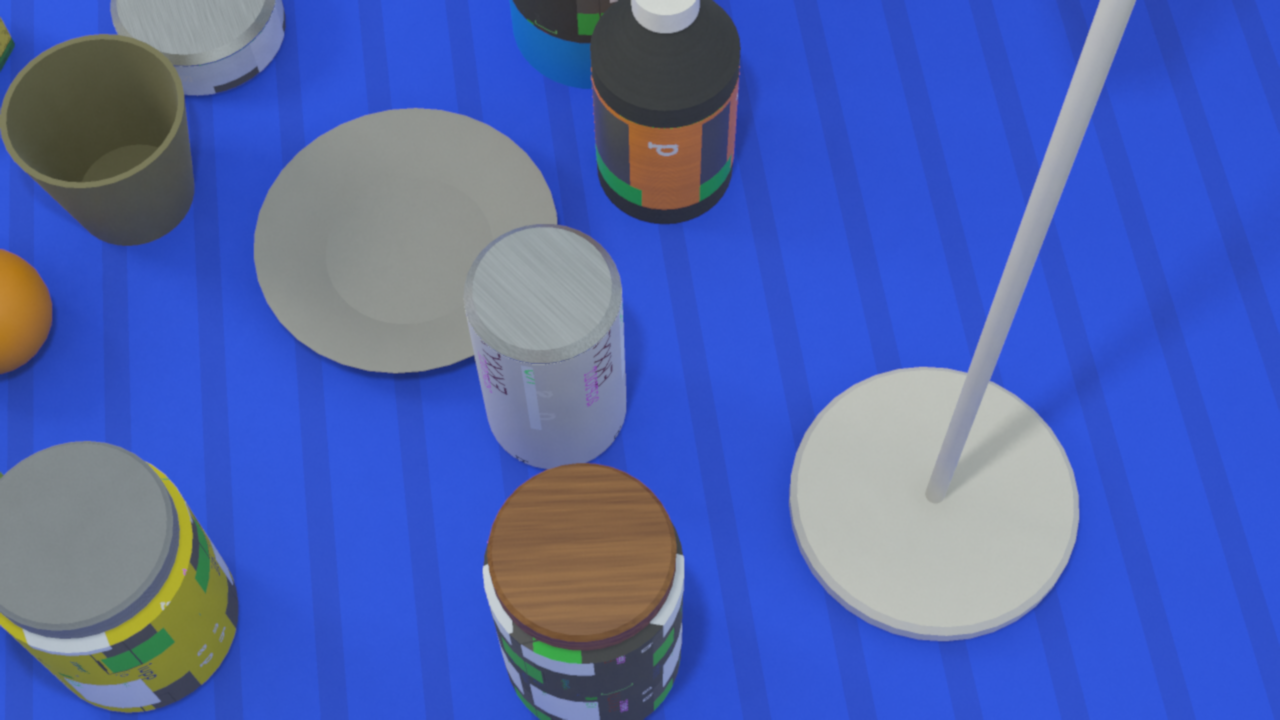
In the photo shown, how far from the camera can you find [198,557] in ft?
2.43

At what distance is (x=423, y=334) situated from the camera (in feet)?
2.85

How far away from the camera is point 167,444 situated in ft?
2.80

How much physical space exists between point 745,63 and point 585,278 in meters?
0.24

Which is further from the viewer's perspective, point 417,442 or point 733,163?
point 733,163

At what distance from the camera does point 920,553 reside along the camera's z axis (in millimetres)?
812

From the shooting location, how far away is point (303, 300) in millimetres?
873

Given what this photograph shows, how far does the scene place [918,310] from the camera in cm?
88.2

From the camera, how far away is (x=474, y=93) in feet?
3.08

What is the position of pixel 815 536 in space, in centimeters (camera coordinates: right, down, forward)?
(7.9, 8.0, 81.6)

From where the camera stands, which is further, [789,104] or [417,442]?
[789,104]

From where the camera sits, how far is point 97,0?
0.97 metres

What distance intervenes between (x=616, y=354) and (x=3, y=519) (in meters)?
0.26

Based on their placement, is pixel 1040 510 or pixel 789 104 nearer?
pixel 1040 510

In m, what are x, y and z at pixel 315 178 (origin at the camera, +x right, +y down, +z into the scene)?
(-0.162, -0.091, 0.903)

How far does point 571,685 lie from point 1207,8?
20.30 inches

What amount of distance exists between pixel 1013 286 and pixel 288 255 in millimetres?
393
